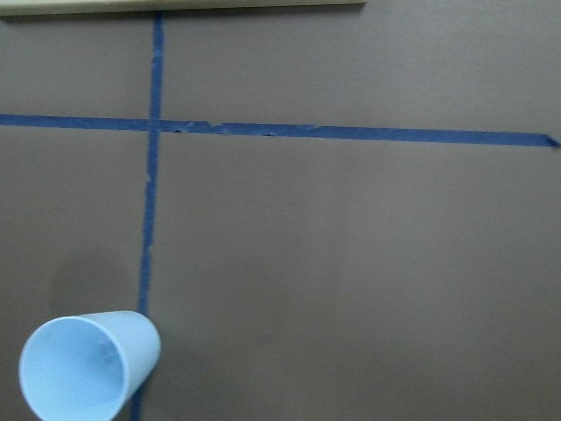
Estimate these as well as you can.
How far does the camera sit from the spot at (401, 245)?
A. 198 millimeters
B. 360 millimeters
B. 360 millimeters
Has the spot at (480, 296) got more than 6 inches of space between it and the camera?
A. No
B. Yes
B. Yes
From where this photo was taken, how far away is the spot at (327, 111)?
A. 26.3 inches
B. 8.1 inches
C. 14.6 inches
C. 14.6 inches
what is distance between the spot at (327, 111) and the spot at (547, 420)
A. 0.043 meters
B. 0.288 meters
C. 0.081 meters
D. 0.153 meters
B. 0.288 meters
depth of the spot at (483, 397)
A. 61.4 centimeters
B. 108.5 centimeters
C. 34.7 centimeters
C. 34.7 centimeters
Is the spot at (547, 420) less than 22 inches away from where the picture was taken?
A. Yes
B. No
A. Yes
